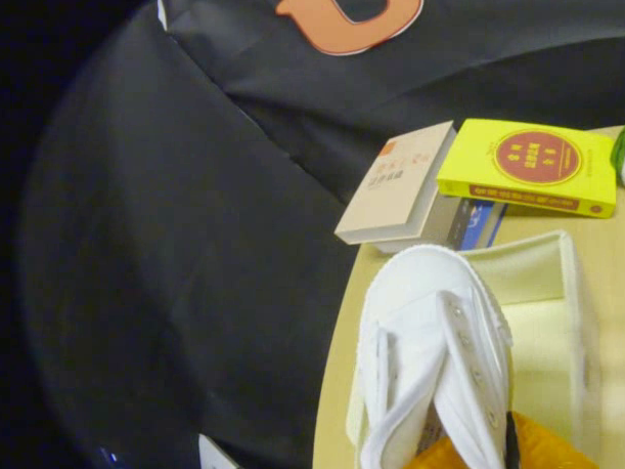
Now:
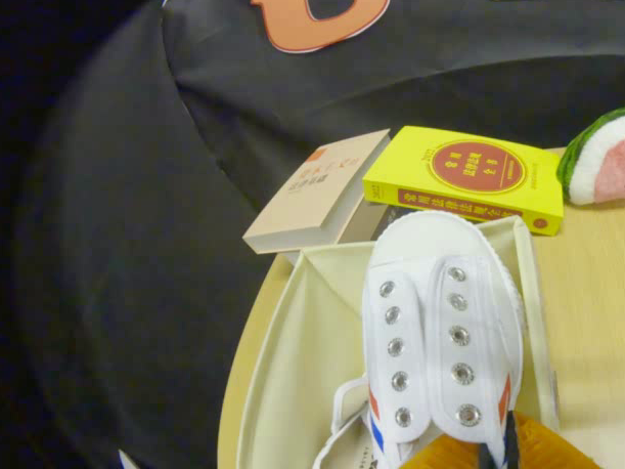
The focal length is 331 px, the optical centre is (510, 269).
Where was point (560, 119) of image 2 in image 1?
[615, 97]
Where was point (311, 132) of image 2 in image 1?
[379, 124]
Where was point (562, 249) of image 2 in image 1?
[614, 232]
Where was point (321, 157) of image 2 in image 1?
[394, 150]
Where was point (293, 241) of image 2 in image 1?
[381, 235]
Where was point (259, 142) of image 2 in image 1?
[329, 138]
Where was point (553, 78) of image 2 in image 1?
[603, 59]
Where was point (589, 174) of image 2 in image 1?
out of view
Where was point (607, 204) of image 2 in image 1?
out of view
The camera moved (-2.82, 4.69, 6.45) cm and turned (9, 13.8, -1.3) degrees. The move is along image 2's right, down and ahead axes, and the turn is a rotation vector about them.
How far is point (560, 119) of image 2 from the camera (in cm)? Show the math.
Same point in image 1: (615, 97)
Lens distortion: too large to triangulate
Depth: about 65.9 cm
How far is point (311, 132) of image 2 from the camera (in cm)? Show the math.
Same point in image 1: (379, 124)
Lens distortion: too large to triangulate
Depth: about 59.7 cm
